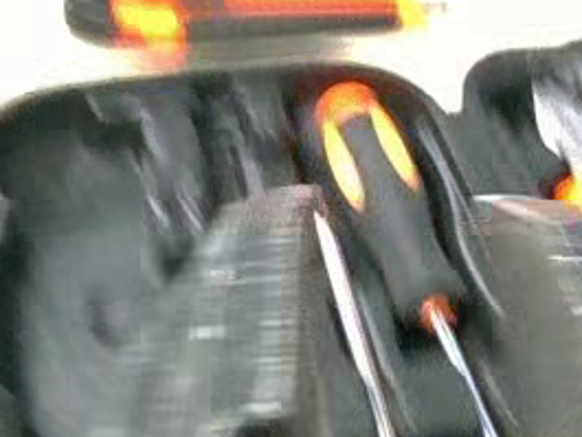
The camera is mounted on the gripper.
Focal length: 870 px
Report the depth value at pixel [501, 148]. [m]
Estimated at 0.253 m.
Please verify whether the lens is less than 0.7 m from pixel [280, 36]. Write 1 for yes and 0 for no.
1
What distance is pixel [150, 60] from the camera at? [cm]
Its depth is about 30.9 cm.
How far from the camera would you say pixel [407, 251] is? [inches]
I'd estimate 8.9 in.
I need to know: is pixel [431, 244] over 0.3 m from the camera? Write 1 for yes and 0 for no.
0
